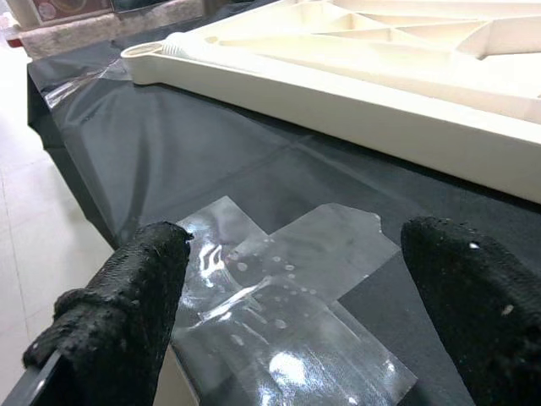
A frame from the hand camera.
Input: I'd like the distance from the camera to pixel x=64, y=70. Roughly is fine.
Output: Looks like 528 mm.
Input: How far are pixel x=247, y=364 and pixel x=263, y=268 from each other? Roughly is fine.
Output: They're about 51 mm apart.
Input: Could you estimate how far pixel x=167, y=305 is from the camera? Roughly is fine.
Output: Its depth is about 80 mm.
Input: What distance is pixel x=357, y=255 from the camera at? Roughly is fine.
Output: It's about 179 mm away.
